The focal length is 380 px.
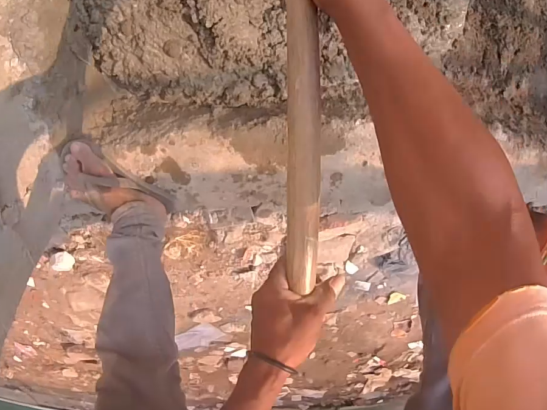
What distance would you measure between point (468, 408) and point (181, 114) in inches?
25.53

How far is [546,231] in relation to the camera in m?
0.862

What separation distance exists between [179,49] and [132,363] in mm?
524

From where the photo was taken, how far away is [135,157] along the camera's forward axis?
65.7 cm

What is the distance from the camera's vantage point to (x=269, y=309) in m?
0.362

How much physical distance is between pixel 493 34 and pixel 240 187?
2.268ft

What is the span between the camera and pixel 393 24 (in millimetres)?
250

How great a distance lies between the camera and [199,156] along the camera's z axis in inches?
26.35

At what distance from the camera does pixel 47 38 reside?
490 mm

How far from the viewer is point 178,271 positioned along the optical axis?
109.6 centimetres

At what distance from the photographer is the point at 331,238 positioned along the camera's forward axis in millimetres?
1011

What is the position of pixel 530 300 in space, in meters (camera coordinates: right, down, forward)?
(0.144, 0.050, 0.167)

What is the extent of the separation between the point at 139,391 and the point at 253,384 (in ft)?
0.630

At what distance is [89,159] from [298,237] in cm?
45.8

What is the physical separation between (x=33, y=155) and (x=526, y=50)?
1132mm

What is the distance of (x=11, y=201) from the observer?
52.7cm

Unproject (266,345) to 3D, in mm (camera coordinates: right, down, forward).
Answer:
(-5, 135, 342)

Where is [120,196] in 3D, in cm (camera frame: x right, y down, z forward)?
(-27.1, -1.7, 62.7)
